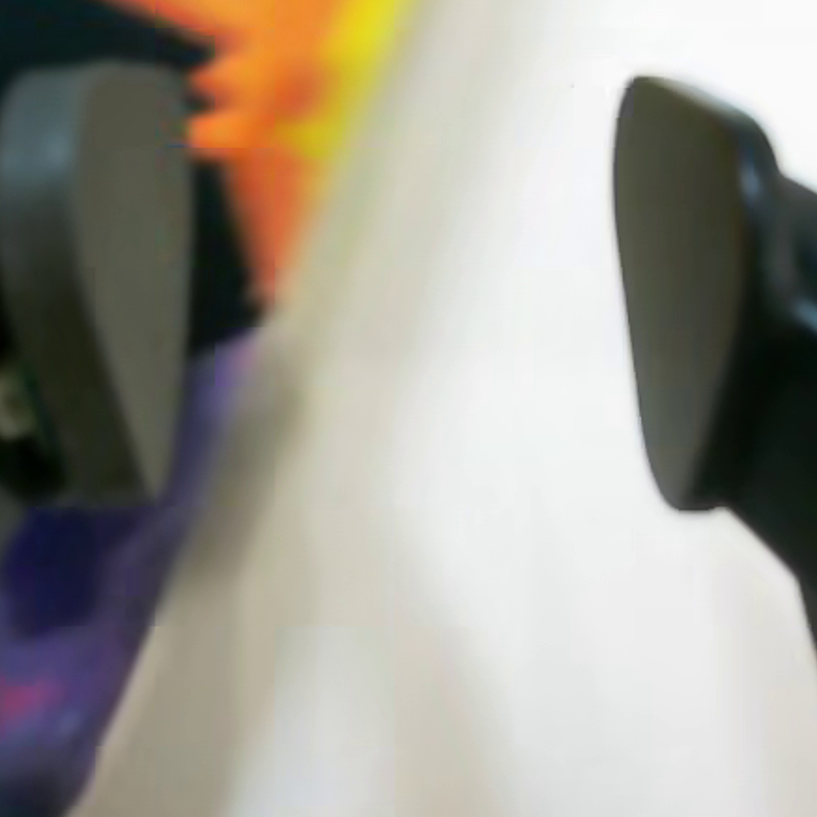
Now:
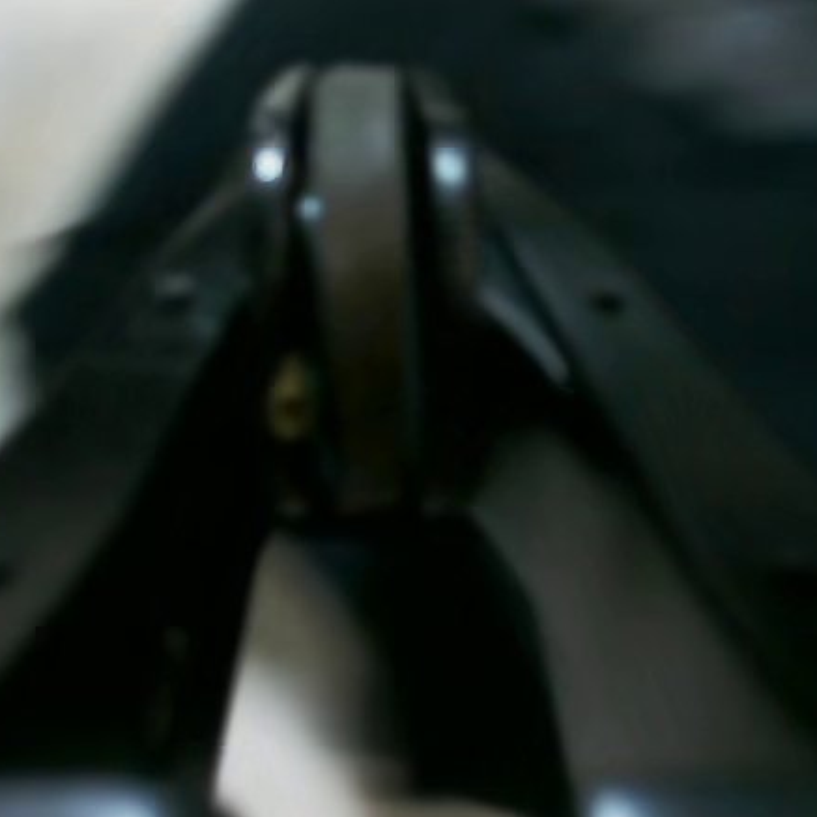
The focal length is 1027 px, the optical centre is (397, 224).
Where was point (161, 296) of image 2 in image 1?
on the gripper
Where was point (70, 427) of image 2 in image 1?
on the gripper
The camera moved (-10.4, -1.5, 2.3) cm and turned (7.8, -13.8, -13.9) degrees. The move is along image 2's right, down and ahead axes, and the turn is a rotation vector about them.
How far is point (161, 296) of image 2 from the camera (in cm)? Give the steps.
Match in image 1: it moves with the camera, so can't triangulate
Depth ~ 8.7 cm
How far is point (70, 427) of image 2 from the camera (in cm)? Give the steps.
Match in image 1: it moves with the camera, so can't triangulate
Depth ~ 7.0 cm
